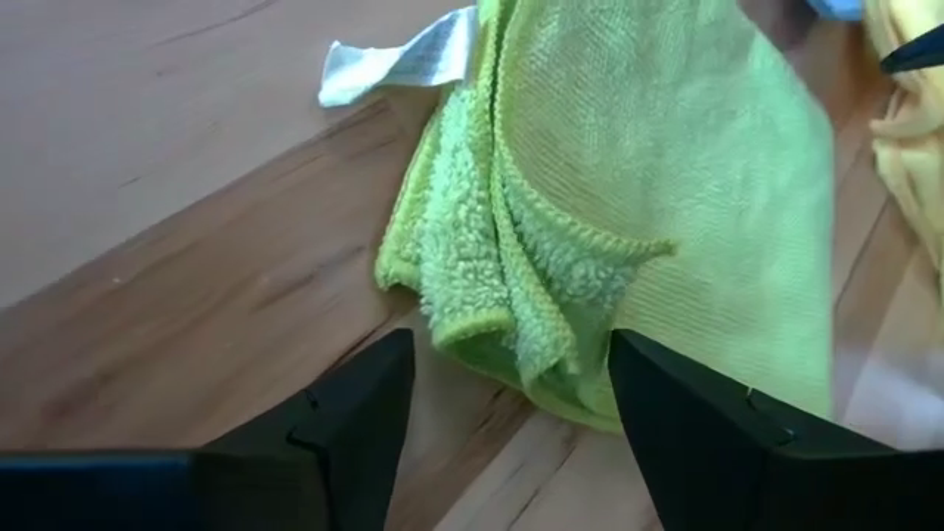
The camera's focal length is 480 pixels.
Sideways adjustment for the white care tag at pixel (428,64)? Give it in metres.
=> 0.021 to the left
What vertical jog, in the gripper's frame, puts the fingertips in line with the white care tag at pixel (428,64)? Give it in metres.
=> 0.063 up
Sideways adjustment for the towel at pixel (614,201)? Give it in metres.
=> 0.029 to the right
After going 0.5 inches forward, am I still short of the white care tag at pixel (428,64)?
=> Yes.
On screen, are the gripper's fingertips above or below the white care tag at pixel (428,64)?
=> Below.
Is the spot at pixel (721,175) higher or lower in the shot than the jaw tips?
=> Higher.
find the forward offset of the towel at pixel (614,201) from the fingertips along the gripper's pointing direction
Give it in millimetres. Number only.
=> 37
